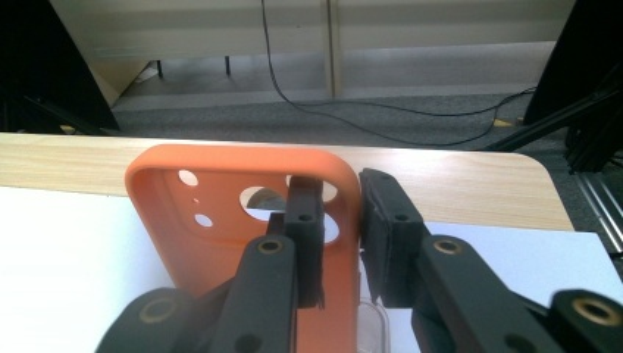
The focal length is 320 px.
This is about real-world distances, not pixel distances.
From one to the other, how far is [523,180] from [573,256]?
0.297 feet

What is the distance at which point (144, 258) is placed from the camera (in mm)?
250

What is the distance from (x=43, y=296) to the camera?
23.7cm

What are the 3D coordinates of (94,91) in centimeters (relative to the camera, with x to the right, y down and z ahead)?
(-81.4, -31.6, 119.4)

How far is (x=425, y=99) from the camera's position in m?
1.51

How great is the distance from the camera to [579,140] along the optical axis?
1.08 meters

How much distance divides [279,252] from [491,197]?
0.27 m

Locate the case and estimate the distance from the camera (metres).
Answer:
(213,250), 0.111 metres

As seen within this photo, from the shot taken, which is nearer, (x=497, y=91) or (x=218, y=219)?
(x=218, y=219)

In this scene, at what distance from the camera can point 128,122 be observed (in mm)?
1610

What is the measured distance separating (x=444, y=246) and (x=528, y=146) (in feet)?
4.62

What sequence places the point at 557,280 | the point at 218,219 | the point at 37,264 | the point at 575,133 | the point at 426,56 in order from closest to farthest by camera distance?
the point at 218,219 < the point at 557,280 < the point at 37,264 < the point at 575,133 < the point at 426,56

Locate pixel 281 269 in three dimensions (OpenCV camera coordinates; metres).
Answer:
(-0.006, 0.018, 0.062)

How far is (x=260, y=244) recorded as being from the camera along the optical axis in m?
0.07

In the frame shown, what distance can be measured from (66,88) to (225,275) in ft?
4.71

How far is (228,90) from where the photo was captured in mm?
1709

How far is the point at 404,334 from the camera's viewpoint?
19.7cm

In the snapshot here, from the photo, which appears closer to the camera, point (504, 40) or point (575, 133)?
point (575, 133)
